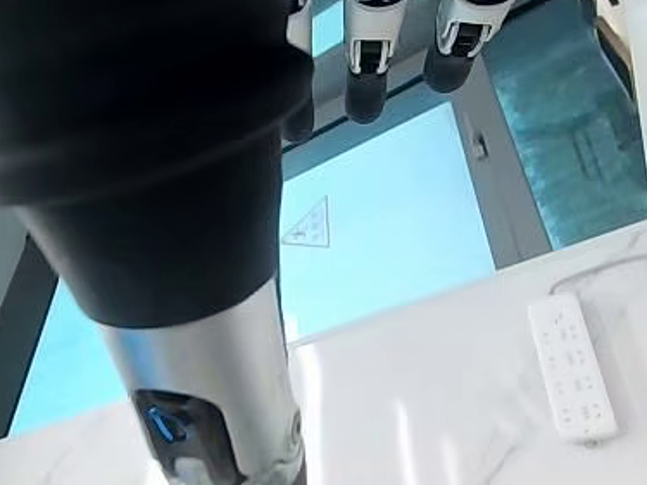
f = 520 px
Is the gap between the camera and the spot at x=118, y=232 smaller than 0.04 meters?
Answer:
no
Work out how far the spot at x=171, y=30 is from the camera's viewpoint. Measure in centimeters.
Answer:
5.2 centimeters
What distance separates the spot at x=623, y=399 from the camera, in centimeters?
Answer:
63.5 centimeters
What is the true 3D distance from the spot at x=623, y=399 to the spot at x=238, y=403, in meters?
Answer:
0.688 meters
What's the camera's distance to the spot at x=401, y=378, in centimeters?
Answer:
77.3 centimeters
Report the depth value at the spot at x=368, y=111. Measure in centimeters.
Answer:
21.4 centimeters
